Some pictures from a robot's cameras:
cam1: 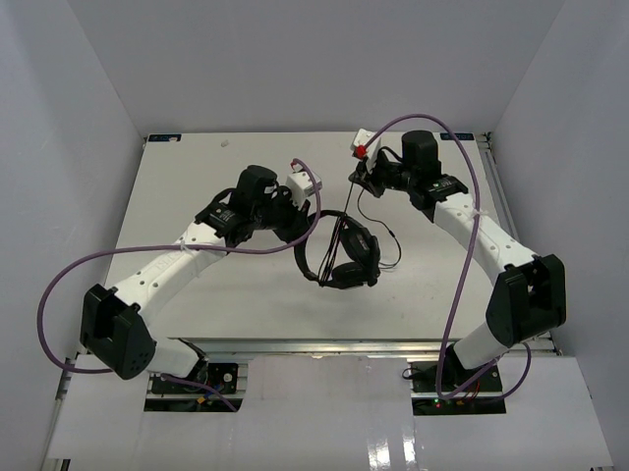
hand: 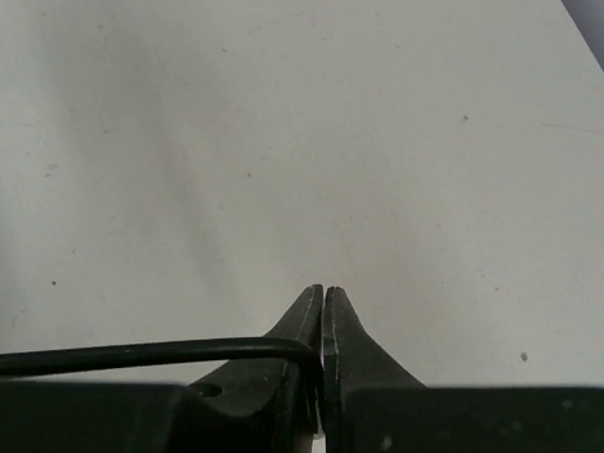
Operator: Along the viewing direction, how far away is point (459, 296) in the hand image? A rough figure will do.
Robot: About 38 centimetres.
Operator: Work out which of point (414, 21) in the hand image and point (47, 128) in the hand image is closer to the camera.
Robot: Point (47, 128) in the hand image.
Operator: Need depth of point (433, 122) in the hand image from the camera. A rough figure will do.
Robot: About 43 centimetres.
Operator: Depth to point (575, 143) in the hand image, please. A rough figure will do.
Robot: About 44 centimetres.
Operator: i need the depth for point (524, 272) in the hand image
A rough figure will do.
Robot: About 39 centimetres.
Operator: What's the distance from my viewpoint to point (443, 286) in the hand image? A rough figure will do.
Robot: About 38 centimetres.
